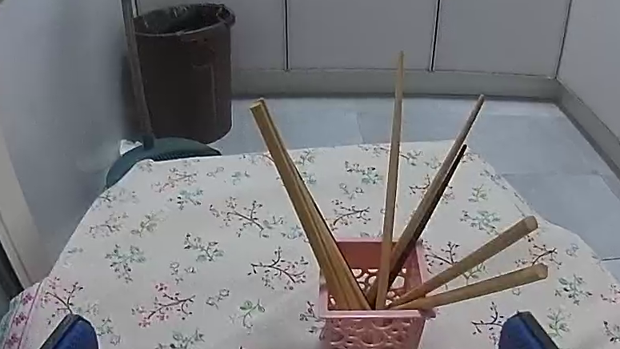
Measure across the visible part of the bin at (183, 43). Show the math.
Physical size ≈ 20.8 cm
Edge pixels: (140, 70), (229, 74)
Size in pixels = √((229 - 140)² + (74 - 70)²) = 89 px
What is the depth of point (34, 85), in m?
0.72
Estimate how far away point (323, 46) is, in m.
1.30
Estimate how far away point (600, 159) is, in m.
1.13
